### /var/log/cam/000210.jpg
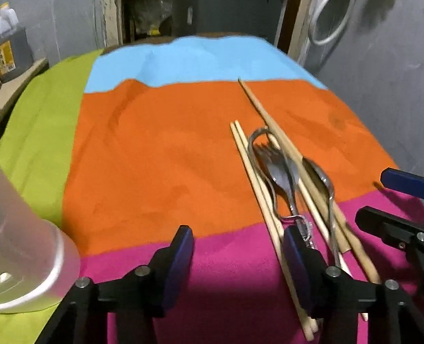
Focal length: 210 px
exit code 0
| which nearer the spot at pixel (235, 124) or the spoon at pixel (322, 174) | the spoon at pixel (322, 174) |
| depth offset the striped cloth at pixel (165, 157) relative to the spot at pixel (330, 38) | -17.1 inches |
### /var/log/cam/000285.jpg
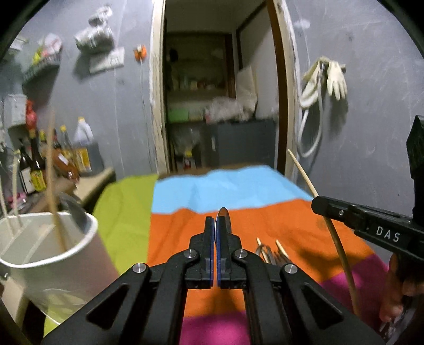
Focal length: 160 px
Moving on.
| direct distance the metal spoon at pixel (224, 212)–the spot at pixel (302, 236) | 6.9 inches |
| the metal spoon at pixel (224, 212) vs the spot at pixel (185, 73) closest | the metal spoon at pixel (224, 212) |
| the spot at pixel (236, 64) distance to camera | 63.1 inches |
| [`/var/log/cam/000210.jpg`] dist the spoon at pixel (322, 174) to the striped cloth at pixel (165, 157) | 5.0 inches |
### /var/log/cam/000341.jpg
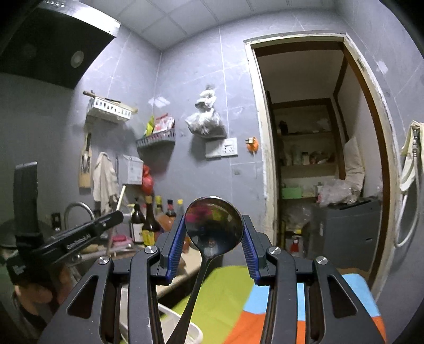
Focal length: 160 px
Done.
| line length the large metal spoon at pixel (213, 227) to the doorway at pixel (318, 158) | 80.2 inches |
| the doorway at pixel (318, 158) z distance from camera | 65.2 inches |
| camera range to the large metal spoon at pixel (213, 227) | 4.2 inches |
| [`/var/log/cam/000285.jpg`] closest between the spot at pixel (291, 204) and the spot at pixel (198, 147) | the spot at pixel (291, 204) |
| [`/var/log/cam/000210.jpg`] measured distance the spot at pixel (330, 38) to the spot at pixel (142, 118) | 31.7 inches |
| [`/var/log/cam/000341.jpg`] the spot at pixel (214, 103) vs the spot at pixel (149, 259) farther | the spot at pixel (214, 103) |
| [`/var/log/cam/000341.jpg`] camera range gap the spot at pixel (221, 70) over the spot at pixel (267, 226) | 5.6 inches |
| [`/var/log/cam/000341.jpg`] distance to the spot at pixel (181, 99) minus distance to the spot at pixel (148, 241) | 9.3 inches |
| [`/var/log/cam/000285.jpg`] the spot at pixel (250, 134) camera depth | 45.1 inches |
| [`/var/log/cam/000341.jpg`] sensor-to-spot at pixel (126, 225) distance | 33.3 inches |
